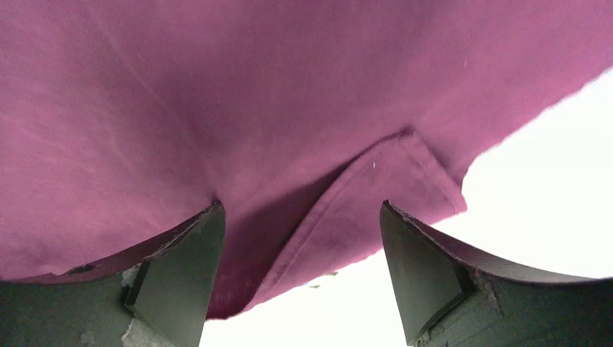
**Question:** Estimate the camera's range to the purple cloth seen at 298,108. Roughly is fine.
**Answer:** Approx. 12 cm

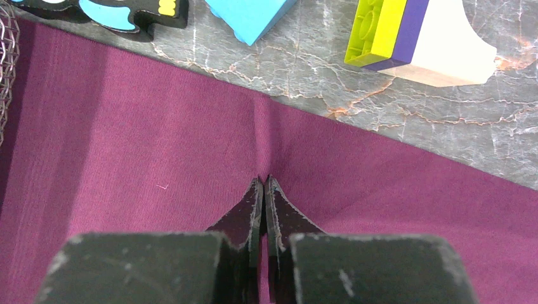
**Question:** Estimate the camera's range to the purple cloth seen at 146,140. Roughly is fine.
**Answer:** Approx. 15 cm

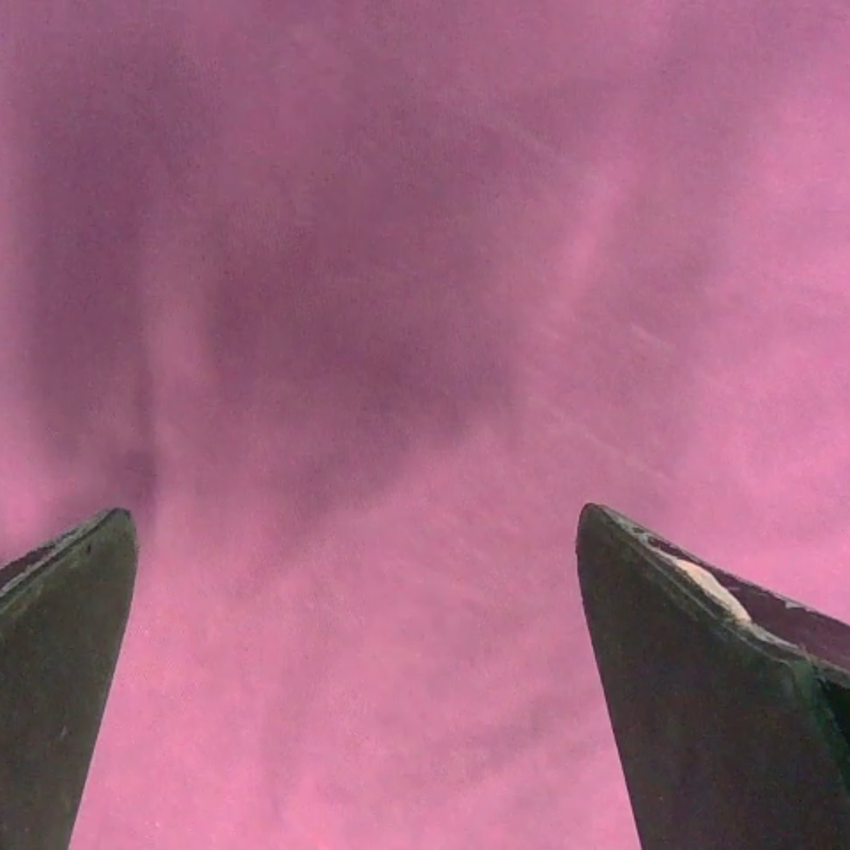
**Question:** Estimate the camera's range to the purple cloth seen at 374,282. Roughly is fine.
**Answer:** Approx. 15 cm

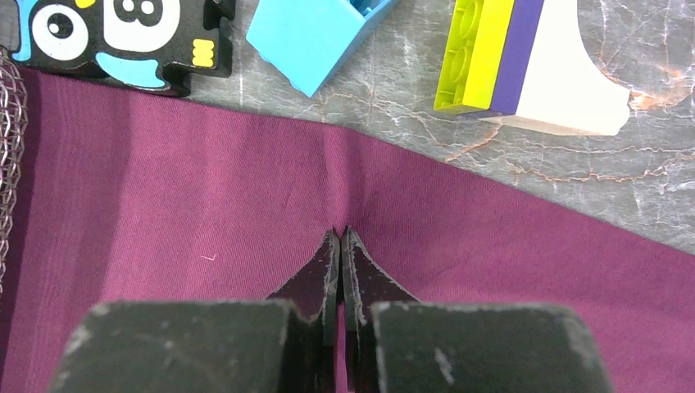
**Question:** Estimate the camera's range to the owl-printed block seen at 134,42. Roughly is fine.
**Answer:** Approx. 12 cm

